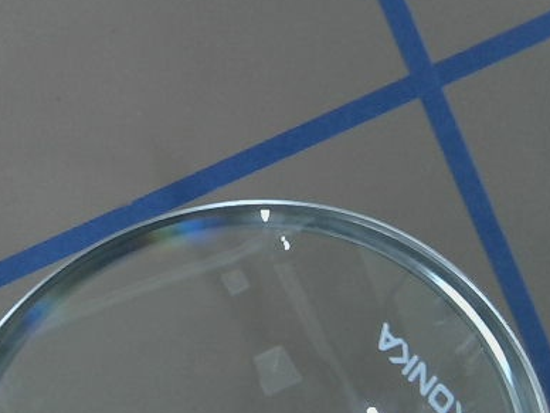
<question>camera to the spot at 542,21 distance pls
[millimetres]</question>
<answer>276 mm</answer>
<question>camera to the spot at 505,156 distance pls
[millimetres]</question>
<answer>281 mm</answer>
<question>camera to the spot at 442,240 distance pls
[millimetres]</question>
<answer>282 mm</answer>
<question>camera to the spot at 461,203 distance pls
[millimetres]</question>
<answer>281 mm</answer>
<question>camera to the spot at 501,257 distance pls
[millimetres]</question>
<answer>285 mm</answer>
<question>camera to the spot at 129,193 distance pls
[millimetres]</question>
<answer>271 mm</answer>
